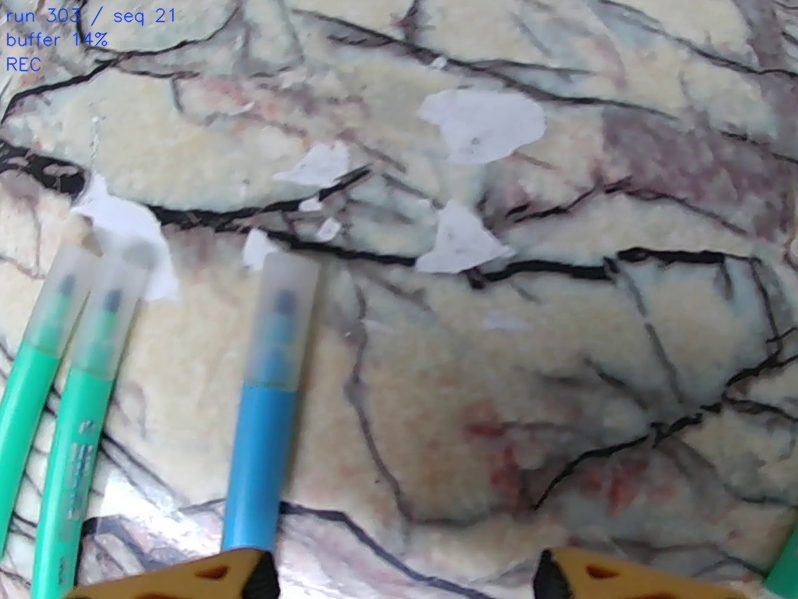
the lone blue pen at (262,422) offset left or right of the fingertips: 41 mm left
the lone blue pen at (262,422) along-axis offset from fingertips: 49 mm
